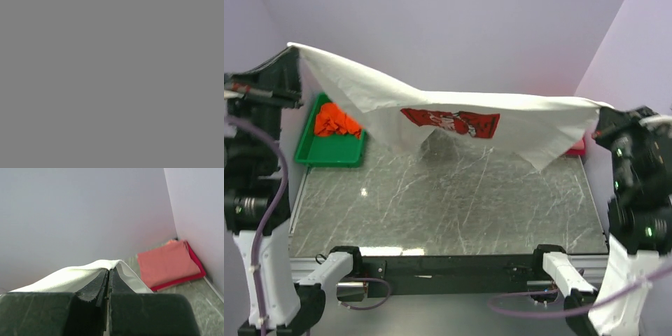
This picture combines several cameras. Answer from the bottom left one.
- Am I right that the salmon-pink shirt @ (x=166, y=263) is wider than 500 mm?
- no
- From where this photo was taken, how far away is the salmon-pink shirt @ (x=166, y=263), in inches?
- 25.7 in
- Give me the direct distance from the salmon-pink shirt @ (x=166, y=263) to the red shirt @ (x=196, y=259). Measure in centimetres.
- 13.2 cm
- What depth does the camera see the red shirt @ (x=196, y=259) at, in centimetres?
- 61.8 cm
